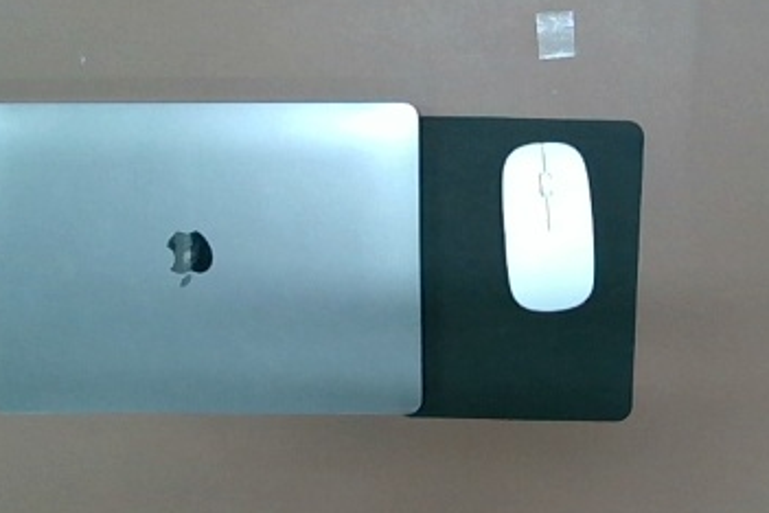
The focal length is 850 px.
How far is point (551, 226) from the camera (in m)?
0.570
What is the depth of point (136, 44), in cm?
55.9
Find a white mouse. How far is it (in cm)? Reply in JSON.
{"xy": [551, 257], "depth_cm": 57.3}
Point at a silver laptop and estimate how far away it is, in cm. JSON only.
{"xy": [185, 257], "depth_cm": 56.5}
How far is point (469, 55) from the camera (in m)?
0.559
